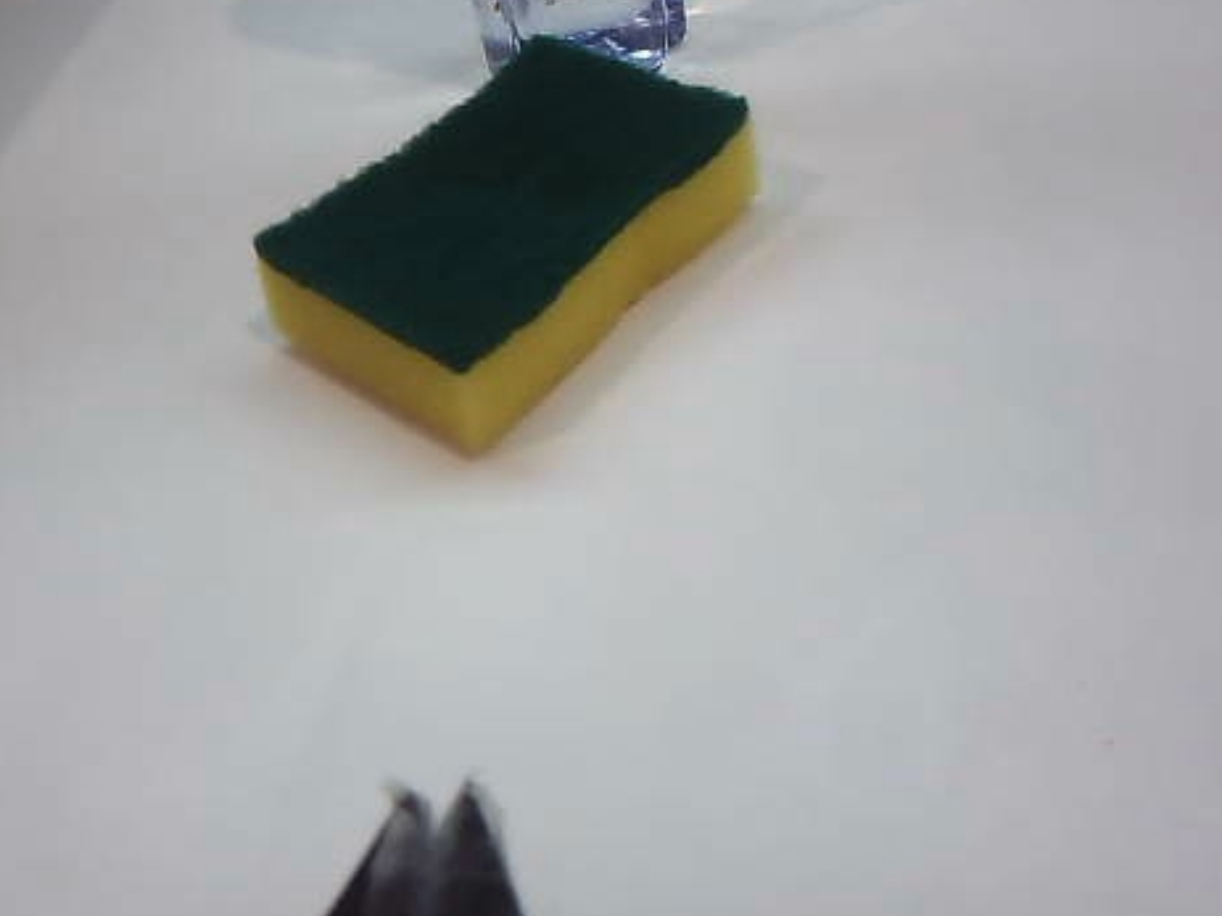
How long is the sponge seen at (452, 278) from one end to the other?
10.6 centimetres
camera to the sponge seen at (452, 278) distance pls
25.8 centimetres
